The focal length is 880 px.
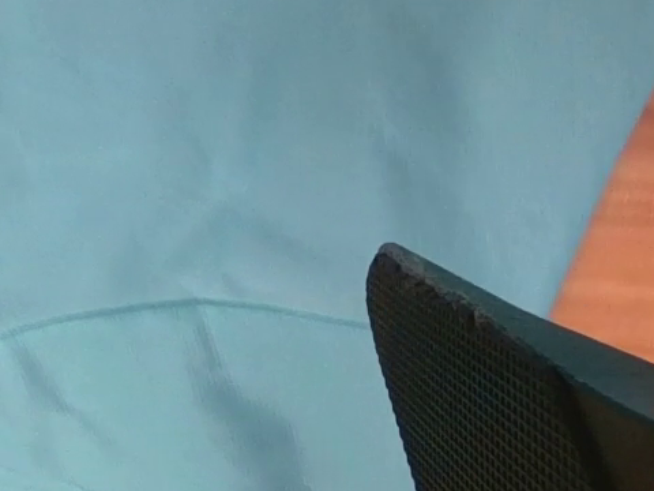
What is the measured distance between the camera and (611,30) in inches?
9.30

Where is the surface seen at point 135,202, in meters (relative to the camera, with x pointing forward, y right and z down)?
(0.261, -0.057, -0.013)

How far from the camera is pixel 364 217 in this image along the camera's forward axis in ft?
0.851

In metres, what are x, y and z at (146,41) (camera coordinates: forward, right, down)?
(0.241, -0.050, -0.057)

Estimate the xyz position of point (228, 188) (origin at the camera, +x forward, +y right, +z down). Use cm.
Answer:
(25.8, -2.9, -1.6)

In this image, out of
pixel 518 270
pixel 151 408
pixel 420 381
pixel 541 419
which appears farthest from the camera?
pixel 151 408

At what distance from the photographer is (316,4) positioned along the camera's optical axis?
0.773 ft

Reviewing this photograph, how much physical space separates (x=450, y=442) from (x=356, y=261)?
144mm

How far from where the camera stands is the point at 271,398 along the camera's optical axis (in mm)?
286

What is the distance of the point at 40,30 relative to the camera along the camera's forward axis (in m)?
0.241

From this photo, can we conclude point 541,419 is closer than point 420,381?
Yes

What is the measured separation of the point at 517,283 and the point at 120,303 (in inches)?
4.58

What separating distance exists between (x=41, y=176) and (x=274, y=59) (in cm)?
8.0

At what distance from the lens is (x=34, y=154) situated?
256 mm

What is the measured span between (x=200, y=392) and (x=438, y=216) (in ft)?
0.307

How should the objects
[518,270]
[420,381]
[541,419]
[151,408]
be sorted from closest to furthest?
[541,419]
[420,381]
[518,270]
[151,408]

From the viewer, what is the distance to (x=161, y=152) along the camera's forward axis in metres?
0.254

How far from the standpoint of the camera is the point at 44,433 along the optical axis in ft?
0.976

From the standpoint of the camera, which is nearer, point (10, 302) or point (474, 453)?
point (474, 453)

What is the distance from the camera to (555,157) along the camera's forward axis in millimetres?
250

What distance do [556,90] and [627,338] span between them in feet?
0.243

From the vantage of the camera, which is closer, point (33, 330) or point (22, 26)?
point (22, 26)

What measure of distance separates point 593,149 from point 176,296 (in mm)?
124
